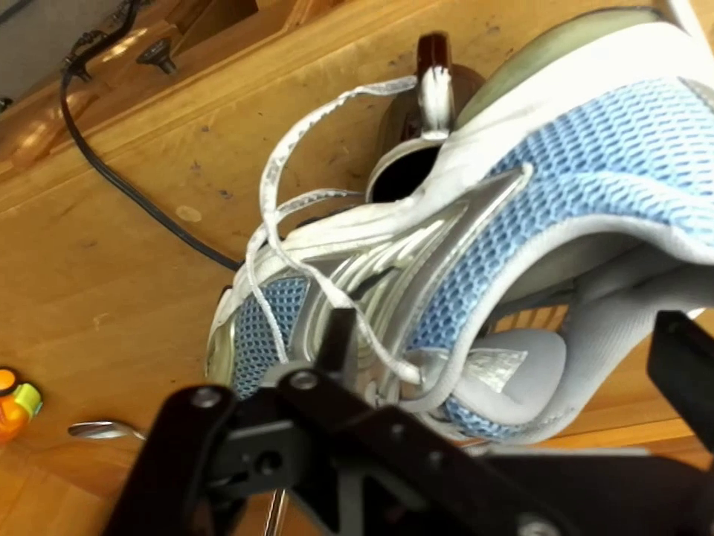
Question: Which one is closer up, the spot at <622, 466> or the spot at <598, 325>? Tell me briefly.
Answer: It's the spot at <622, 466>.

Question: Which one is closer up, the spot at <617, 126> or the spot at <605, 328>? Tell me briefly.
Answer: It's the spot at <617, 126>.

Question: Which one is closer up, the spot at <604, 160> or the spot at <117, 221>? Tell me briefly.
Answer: It's the spot at <604, 160>.

